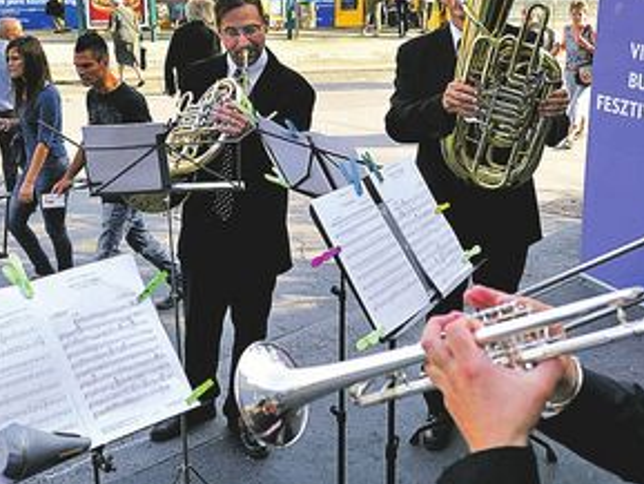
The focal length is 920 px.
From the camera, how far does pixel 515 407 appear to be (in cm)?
166

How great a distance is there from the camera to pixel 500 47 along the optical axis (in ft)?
14.0

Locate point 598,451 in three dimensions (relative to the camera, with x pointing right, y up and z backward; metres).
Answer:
(0.62, -0.47, -2.06)

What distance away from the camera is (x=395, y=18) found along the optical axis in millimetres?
25845

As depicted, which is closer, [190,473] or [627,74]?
[190,473]

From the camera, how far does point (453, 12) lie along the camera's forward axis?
14.8 feet

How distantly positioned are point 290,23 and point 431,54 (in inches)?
767

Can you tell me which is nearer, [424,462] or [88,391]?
[88,391]

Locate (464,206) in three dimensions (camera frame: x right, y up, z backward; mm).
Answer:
(709, 178, -4556)

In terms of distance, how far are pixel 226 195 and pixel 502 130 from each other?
1.35 metres

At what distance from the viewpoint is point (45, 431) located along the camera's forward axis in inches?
97.1

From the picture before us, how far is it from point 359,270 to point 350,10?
79.1 feet

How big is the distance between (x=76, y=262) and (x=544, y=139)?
14.7 feet

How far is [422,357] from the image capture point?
1.87m

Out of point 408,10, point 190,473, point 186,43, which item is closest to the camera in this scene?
point 190,473

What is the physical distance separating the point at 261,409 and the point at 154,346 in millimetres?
564

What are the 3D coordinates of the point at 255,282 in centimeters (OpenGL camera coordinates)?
(-33, -20, -459)

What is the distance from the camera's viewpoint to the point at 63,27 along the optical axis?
937 inches

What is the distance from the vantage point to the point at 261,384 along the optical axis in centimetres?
233

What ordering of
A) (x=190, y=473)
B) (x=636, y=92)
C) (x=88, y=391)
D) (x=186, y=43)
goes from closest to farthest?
1. (x=88, y=391)
2. (x=190, y=473)
3. (x=636, y=92)
4. (x=186, y=43)

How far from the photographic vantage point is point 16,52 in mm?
6525

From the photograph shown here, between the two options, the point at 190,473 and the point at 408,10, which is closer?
the point at 190,473

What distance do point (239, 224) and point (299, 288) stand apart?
100 inches
